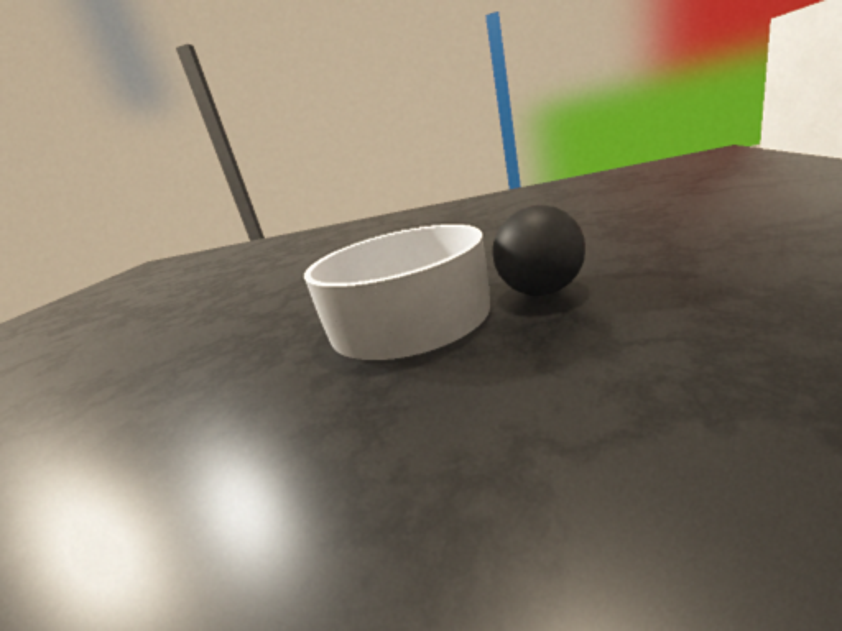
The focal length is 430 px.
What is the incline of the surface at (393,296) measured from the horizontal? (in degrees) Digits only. 89
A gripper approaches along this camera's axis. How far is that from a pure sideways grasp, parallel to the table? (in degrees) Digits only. 23
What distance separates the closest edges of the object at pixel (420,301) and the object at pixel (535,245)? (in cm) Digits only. 0.6
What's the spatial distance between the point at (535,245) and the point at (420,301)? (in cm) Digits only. 8.8
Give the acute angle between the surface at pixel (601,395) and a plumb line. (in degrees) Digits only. 90
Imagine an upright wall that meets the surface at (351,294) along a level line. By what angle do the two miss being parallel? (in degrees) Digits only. 0
